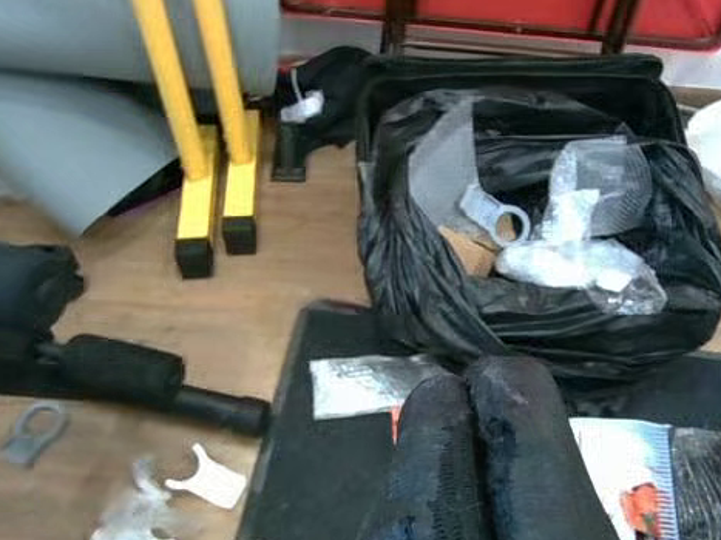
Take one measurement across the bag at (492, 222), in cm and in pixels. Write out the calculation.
Real size ≈ 46.0 cm
Edge pixels: (360, 224), (713, 219)
Apparent size = sqrt((713 - 360)^2 + (224 - 219)^2) = 353 px
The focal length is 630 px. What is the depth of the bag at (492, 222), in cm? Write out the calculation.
Distance = focal length * real size / apparent size = 630 * 46.0 / 353 = 82.1 cm
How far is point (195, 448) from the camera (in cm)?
80.0
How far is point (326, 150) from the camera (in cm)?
117.0
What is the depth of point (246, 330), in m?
0.921
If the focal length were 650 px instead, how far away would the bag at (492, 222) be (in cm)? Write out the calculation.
Distance = focal length * real size / apparent size = 650 * 46.0 / 353 = 84.7 cm
